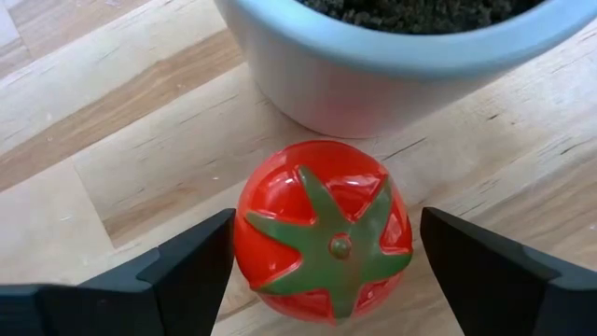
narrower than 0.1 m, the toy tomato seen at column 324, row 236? yes
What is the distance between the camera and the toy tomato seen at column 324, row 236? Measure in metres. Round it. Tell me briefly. Approximately 0.08 m.
